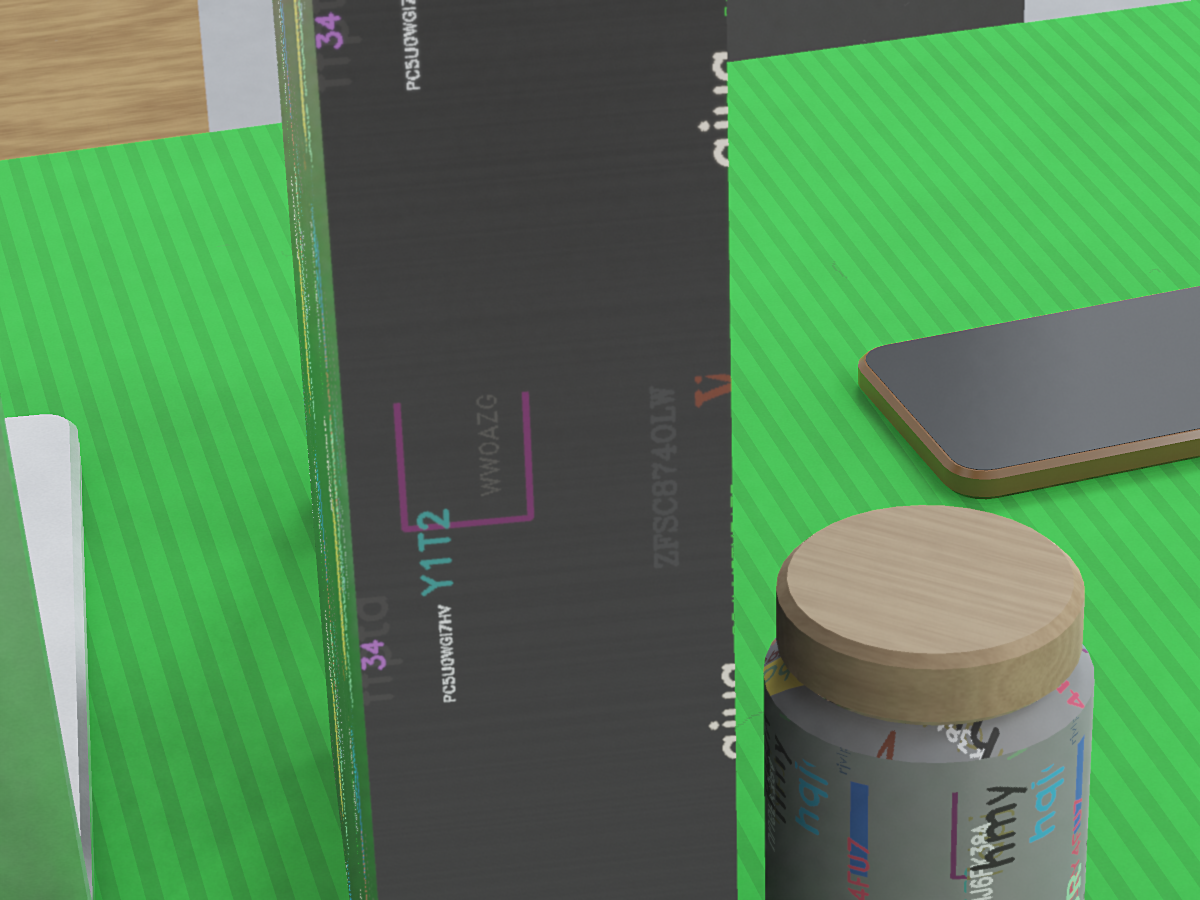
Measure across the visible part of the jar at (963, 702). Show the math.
True size ≈ 5.9 cm
Edges: (763, 702), (1092, 702)
Size in pixels = 1092 − 763 = 329 px
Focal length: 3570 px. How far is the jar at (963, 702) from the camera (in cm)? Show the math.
Distance = focal length × true size ÷ size in pixels = 3570 × 5.9 ÷ 329 = 64.0 cm
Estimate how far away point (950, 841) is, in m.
0.637
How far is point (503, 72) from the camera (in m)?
0.477
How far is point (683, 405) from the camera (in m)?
0.505
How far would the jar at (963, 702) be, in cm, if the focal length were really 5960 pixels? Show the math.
Distance = focal length × true size ÷ size in pixels = 5960 × 5.9 ÷ 329 = 106.9 cm
